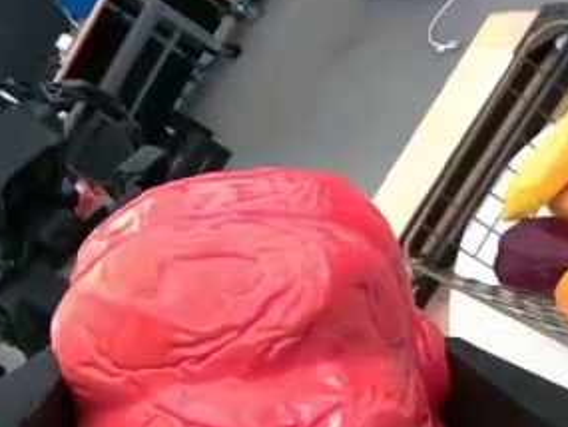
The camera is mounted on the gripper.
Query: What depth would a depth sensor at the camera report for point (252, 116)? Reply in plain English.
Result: Along the camera's viewing axis, point (252, 116) is 3.65 m out.
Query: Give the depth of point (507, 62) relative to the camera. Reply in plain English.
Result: Point (507, 62) appears at a camera distance of 0.76 m.
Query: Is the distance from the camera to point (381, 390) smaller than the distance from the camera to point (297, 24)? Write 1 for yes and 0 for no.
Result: 1
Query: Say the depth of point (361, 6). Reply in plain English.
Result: Along the camera's viewing axis, point (361, 6) is 3.19 m out.
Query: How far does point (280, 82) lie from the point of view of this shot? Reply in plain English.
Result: Seen from the camera, point (280, 82) lies at a depth of 3.57 m.
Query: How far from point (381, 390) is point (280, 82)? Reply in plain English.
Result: The real-world distance between point (280, 82) and point (381, 390) is approximately 3.56 m.
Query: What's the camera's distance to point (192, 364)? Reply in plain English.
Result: Measured from the camera, point (192, 364) is 0.08 m away.
